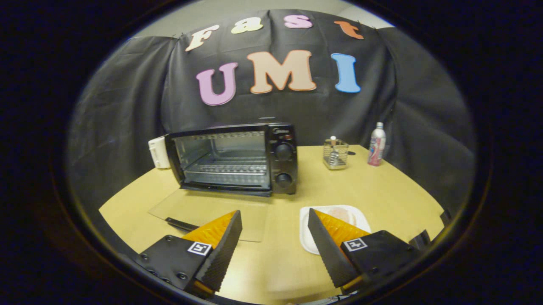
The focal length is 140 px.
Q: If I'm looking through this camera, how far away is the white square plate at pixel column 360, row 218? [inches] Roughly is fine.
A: 9 in
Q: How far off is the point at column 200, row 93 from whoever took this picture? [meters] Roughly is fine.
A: 0.70 m
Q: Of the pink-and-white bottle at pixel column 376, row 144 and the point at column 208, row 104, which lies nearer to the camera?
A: The pink-and-white bottle at pixel column 376, row 144
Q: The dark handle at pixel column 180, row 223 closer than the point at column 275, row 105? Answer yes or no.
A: Yes
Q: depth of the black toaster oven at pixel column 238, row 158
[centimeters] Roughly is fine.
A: 53 cm
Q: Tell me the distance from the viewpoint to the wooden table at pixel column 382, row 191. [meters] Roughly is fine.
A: 0.32 m
